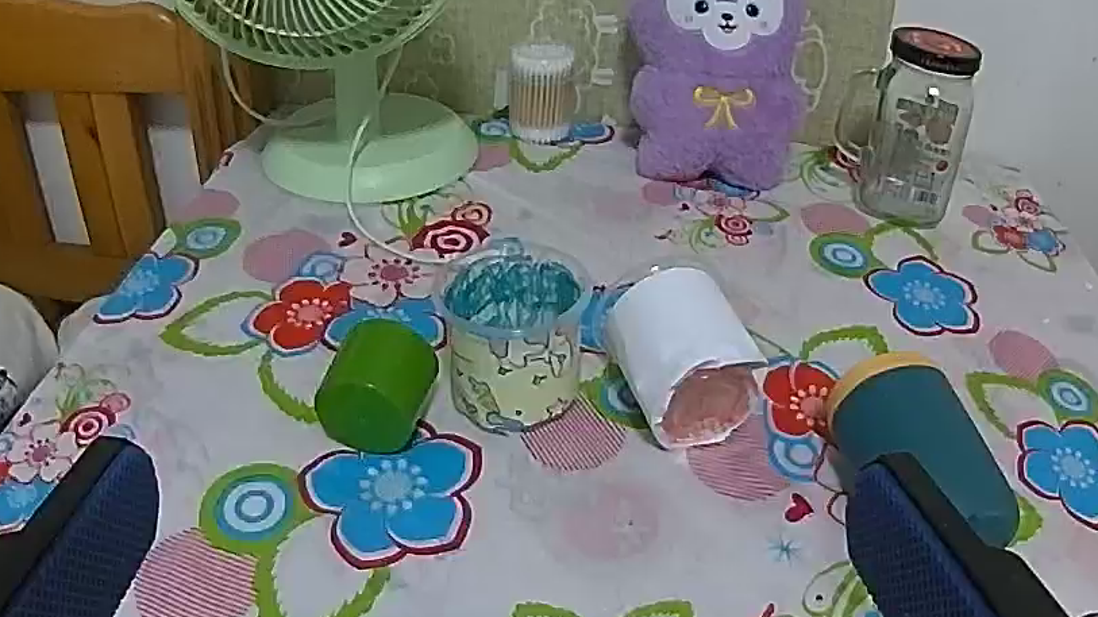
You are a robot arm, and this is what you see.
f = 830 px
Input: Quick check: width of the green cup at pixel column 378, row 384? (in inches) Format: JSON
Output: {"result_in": 2.0}
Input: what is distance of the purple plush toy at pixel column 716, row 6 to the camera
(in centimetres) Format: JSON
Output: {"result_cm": 61.1}
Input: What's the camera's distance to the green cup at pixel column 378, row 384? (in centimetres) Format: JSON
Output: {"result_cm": 38.3}
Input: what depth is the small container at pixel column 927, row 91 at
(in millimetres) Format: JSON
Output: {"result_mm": 555}
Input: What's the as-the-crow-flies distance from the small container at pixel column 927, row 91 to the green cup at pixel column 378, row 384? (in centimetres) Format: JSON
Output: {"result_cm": 44.7}
